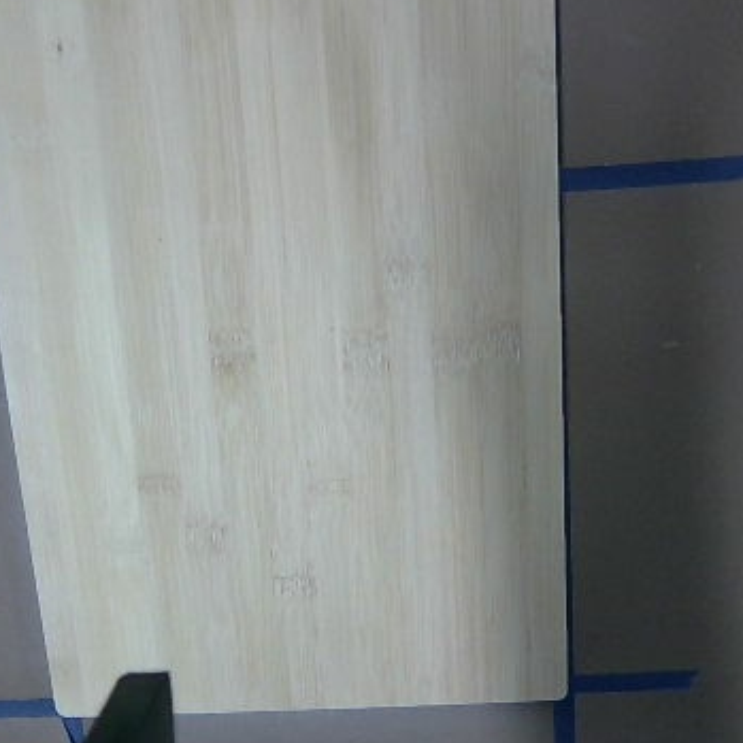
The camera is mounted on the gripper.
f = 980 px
Operator: on the wrist cam picture how far up or down is the bamboo cutting board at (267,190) from where the fingers aim
Use cm.
Robot: up 9 centimeters
Operator: Give me the side offset to the bamboo cutting board, measured from the fingertips. Use cm.
Robot: left 6 centimeters
Operator: How much more forward travel do the fingers need to be level with the bamboo cutting board? Use cm.
Robot: about 25 centimeters
